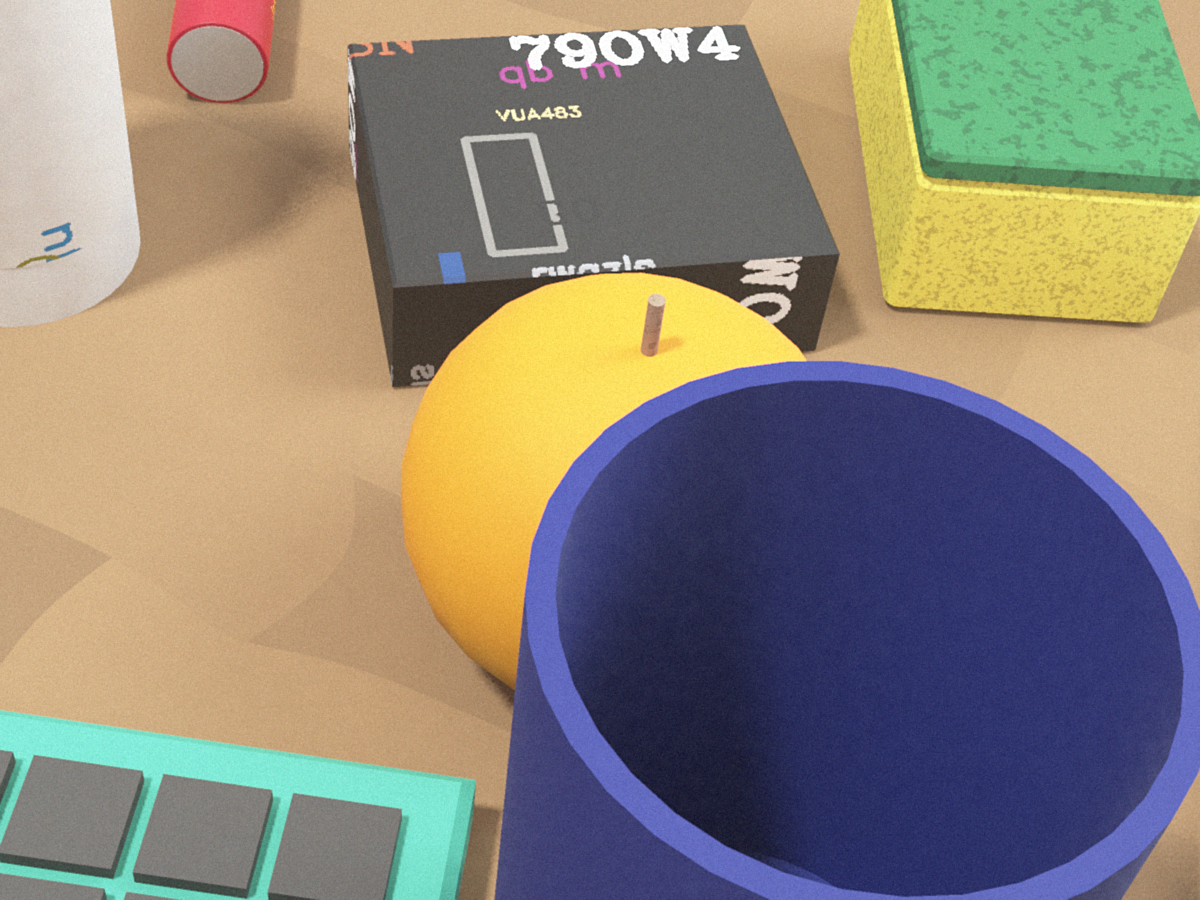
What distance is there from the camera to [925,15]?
1.208 feet

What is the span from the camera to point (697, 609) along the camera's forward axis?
23.3 cm

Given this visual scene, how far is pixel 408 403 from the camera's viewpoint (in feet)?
1.121

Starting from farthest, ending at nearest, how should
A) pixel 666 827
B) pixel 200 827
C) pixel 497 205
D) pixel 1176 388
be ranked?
pixel 1176 388
pixel 497 205
pixel 200 827
pixel 666 827

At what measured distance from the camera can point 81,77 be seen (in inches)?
12.43

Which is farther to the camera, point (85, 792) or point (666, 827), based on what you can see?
point (85, 792)

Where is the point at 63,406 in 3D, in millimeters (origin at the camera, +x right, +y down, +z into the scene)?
(-97, -8, 334)

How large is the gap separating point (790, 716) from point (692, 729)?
0.014m

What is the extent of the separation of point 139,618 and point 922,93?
17.4cm

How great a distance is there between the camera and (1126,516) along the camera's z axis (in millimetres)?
195

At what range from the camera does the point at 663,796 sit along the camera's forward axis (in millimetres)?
268

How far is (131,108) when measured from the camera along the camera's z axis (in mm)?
390

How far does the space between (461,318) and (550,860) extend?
0.527 ft

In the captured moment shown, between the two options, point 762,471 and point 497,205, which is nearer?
point 762,471

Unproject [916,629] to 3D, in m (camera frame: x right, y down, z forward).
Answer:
(0.040, 0.023, 0.231)

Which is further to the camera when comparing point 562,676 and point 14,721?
point 14,721

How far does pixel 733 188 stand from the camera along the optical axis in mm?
348

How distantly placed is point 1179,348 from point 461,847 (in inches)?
7.37

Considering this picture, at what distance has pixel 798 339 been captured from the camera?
356 mm

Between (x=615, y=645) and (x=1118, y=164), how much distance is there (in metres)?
0.168

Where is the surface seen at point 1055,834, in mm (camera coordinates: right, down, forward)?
(54, 46, 219)

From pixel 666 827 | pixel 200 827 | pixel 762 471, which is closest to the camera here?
pixel 666 827

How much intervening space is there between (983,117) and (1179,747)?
0.642 feet
